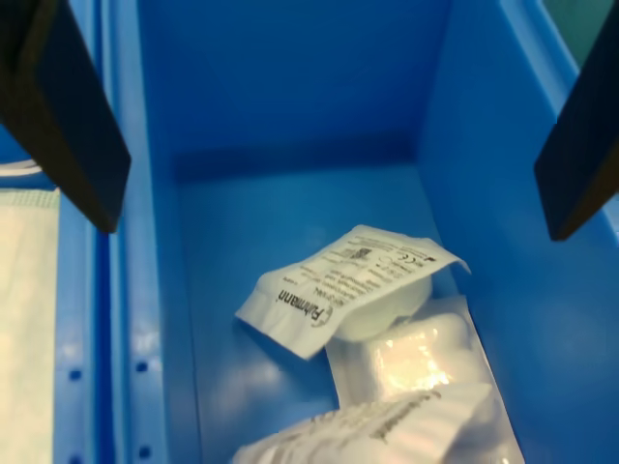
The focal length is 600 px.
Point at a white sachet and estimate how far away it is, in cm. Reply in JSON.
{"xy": [370, 270], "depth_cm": 23.8}
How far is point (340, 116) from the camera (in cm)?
30.8
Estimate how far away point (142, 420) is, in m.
0.137
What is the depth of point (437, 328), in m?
0.246
